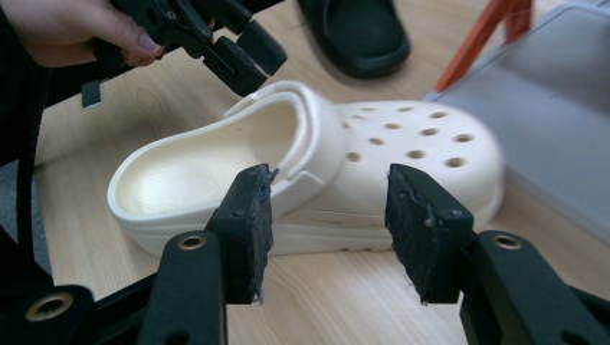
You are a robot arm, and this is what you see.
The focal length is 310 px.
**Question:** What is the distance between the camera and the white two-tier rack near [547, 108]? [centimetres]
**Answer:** 26.3

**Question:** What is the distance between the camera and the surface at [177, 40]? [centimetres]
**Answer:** 19.1

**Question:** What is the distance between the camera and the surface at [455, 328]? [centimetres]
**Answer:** 18.2

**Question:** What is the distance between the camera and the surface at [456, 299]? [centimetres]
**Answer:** 7.9

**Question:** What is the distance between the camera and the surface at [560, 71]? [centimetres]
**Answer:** 28.7

